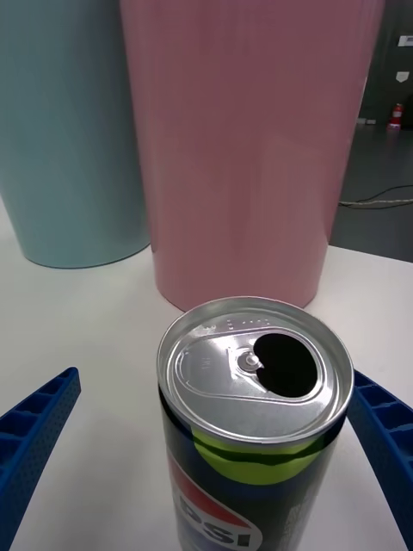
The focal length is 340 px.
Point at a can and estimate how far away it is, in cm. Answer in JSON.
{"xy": [253, 414], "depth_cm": 7.7}
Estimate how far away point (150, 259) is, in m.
0.34
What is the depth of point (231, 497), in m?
0.08
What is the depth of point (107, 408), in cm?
19.6
